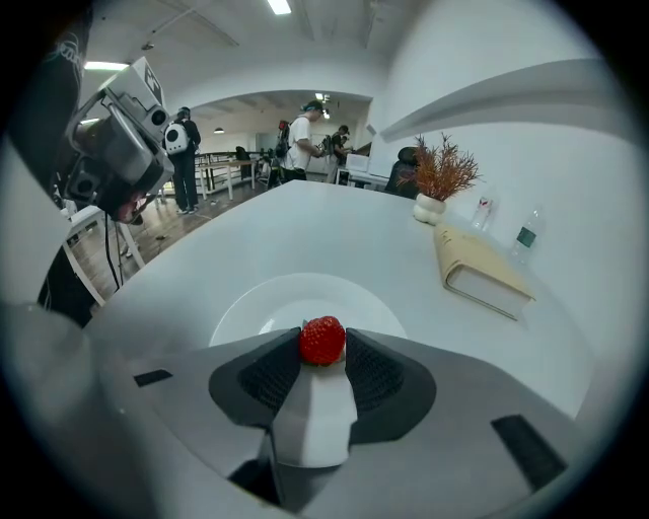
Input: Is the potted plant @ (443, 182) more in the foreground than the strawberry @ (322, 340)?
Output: No.
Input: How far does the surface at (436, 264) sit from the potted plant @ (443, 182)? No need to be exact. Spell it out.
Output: Twenty-seven centimetres.
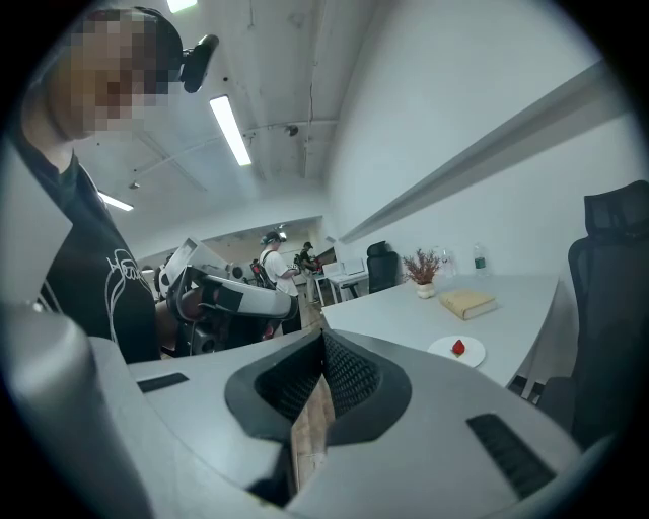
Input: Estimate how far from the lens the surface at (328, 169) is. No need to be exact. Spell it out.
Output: Two hundred sixty-nine centimetres.
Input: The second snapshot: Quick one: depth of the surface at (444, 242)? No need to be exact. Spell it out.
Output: Ninety-seven centimetres.
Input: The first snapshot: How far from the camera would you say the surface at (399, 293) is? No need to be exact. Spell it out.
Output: Seventeen centimetres.
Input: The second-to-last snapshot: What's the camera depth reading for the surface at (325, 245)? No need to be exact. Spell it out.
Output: Twenty-four centimetres.
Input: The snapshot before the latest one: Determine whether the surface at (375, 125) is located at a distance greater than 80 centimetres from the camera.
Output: Yes.
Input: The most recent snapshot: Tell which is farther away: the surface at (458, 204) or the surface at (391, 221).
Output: The surface at (391, 221).
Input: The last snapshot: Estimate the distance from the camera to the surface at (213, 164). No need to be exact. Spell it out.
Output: Two hundred twenty centimetres.
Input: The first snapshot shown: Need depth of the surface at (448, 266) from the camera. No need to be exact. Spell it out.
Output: Eighteen centimetres.
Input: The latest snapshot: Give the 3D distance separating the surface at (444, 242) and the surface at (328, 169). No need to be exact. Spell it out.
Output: Two hundred forty-six centimetres.
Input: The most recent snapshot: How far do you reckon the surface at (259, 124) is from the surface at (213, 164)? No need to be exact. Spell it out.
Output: One hundred thirty centimetres.
